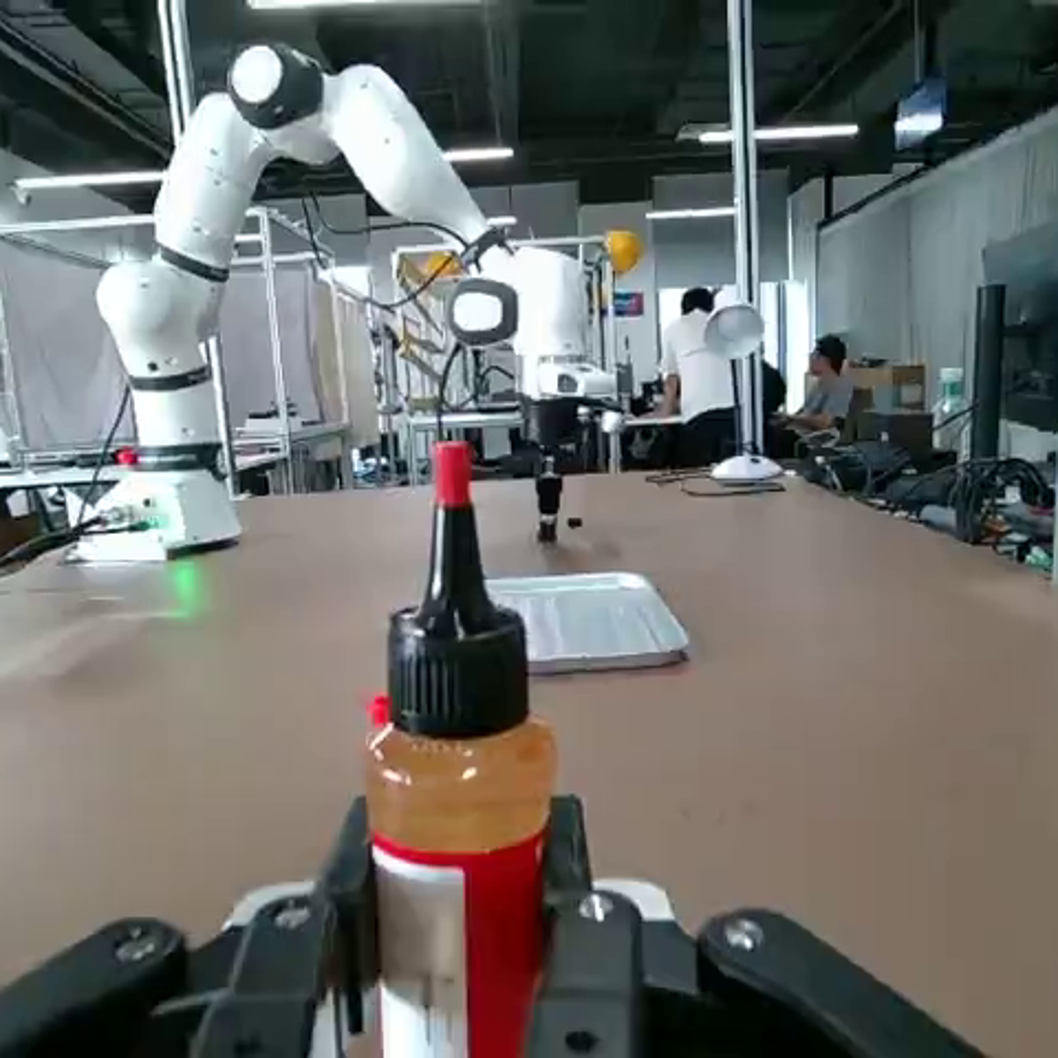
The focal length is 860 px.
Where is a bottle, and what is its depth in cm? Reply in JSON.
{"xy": [459, 783], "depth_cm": 12.2}
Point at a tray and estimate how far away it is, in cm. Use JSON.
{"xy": [591, 622], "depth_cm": 71.3}
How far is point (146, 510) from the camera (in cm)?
117.2
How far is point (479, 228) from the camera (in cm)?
105.6
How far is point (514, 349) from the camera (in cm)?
103.6
